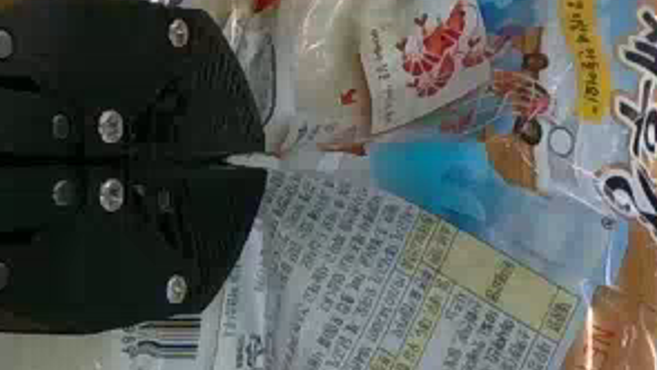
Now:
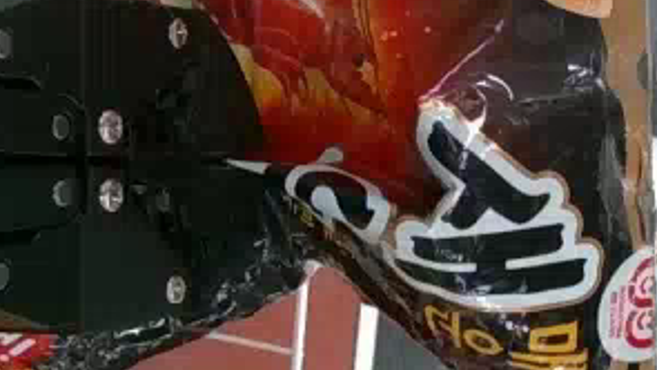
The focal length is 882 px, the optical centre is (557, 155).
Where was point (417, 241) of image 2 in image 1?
out of view
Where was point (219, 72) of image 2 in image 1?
moved
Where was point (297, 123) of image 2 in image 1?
out of view
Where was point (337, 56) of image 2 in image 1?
out of view
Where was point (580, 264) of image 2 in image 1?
out of view
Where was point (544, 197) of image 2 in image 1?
out of view
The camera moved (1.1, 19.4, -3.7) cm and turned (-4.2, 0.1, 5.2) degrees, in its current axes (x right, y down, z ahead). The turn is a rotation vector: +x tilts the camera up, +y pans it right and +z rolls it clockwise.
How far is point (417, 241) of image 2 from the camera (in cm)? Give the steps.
Match in image 1: out of view, so can't triangulate
Depth by eye ≈ 15.0 cm
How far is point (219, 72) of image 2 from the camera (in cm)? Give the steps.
Match in image 1: it moved, so can't triangulate
Depth by eye ≈ 15.2 cm
